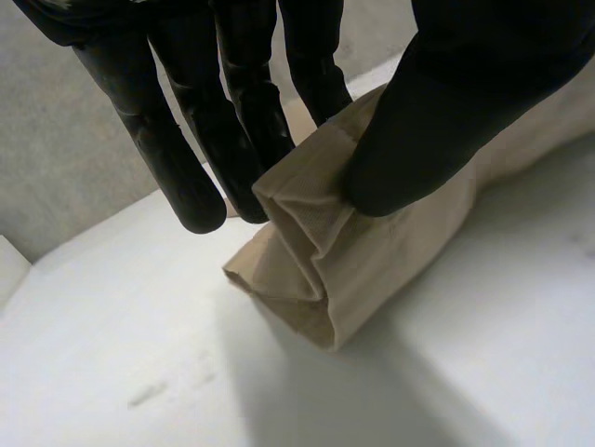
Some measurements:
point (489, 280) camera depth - 0.20 metres.
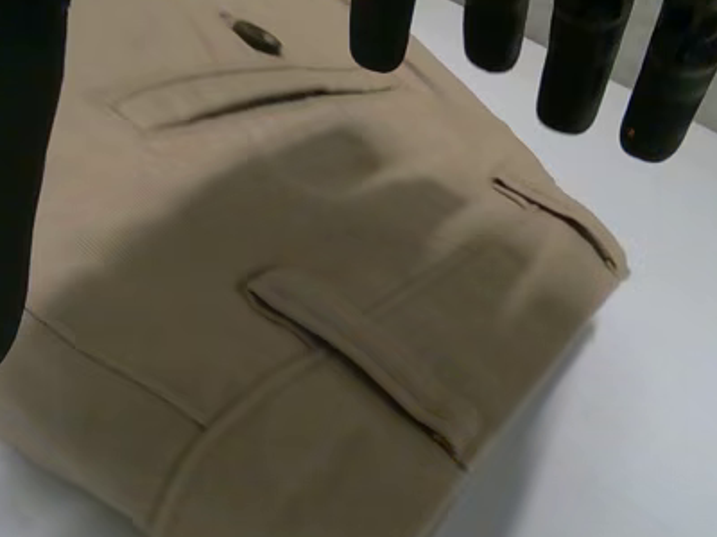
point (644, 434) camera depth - 0.35 metres.
